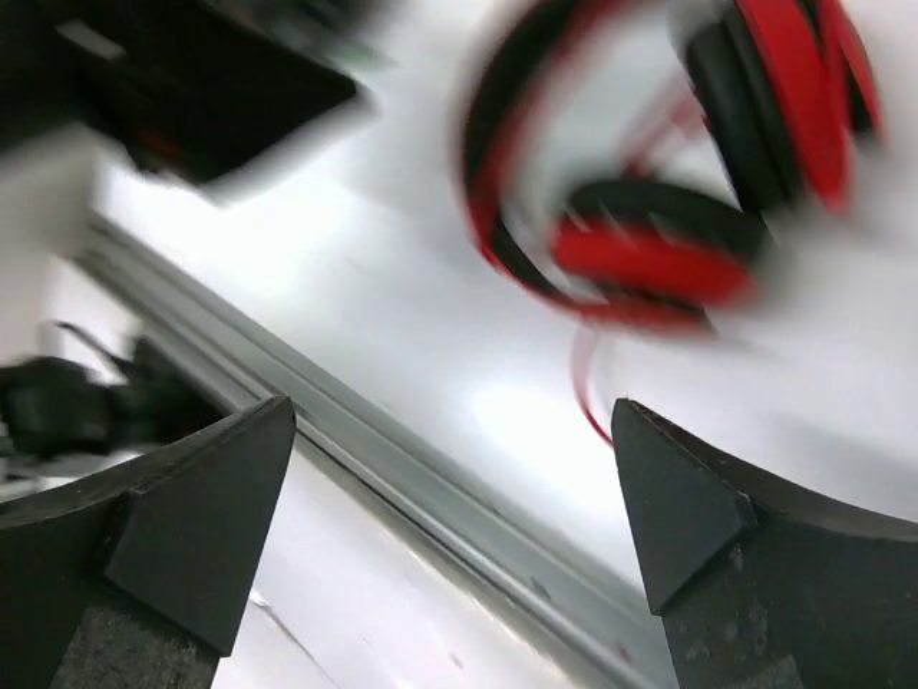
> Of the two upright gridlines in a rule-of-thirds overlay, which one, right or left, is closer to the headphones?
right
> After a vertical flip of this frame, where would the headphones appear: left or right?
right
